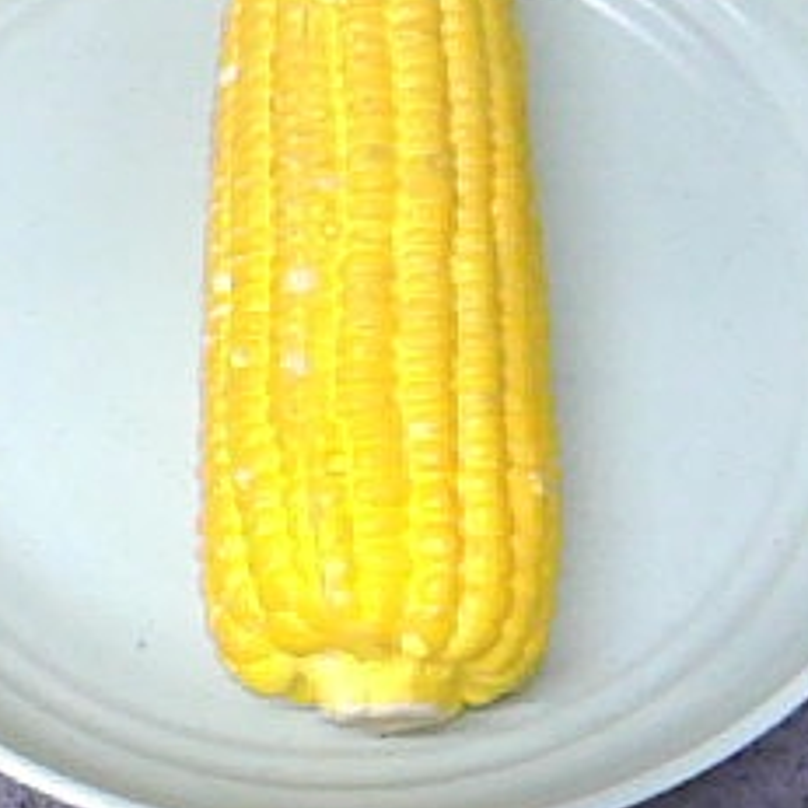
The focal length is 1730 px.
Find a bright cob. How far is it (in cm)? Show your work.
Position in the image: (376, 351)
Endpoints: (211, 225), (536, 225)
Span in the image = 536 − 211 = 325 px
Actual span ≈ 4.6 cm
Distance = focal length × actual span / span in the image = 1730 × 4.6 / 325 = 24.5 cm
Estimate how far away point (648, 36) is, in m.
0.30
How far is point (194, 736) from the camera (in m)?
0.25
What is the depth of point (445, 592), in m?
0.22
